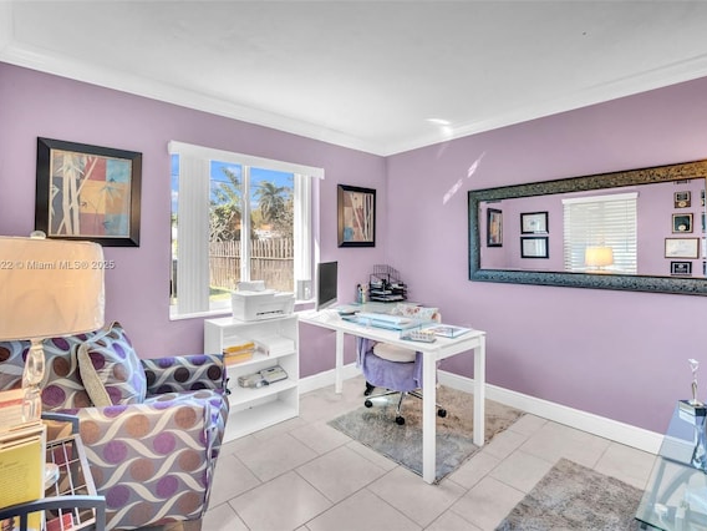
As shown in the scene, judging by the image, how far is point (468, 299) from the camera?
11.7 ft

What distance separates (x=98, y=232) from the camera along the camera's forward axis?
7.96ft

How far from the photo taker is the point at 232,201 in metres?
3.18

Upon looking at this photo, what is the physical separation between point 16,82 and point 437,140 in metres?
3.19

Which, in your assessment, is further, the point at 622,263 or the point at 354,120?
the point at 354,120

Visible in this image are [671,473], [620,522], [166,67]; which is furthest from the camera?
[166,67]

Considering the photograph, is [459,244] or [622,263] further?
[459,244]

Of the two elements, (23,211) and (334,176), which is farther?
(334,176)

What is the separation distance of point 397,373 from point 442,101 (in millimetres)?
2135

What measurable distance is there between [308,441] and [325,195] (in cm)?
221

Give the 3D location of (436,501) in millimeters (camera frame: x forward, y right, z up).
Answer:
(2059, 455, -1298)

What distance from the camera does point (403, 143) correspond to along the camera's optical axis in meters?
4.02

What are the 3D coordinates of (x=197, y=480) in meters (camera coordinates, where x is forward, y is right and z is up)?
(1.58, -0.66, -0.91)

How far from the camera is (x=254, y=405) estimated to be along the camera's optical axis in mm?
3140

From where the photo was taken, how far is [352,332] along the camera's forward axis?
2654 mm

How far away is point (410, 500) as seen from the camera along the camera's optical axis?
2070 mm

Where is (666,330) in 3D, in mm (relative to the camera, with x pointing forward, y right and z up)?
(2481, 2074, -433)

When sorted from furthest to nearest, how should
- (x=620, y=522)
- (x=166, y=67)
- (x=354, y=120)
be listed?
(x=354, y=120) → (x=166, y=67) → (x=620, y=522)

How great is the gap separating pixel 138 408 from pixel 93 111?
1965 mm

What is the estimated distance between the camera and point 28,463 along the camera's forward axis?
3.03ft

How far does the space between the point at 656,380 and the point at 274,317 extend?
2722mm

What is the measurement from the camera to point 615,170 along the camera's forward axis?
2669 millimetres

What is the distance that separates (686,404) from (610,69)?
6.75ft
